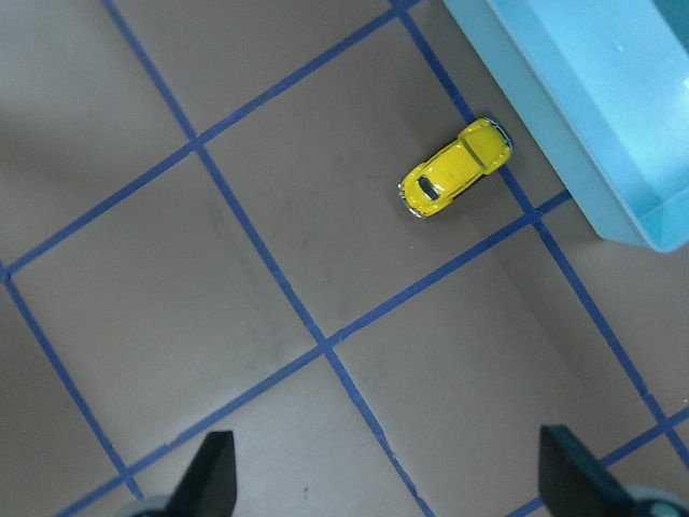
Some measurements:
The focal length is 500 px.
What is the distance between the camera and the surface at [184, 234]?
about 50.2 cm

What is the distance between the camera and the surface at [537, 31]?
about 47.6 cm

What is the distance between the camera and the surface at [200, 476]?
about 11.8 cm

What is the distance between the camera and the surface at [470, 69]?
about 48.3 cm

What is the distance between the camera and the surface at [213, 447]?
about 13.2 cm

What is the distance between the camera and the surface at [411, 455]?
about 49.5 cm

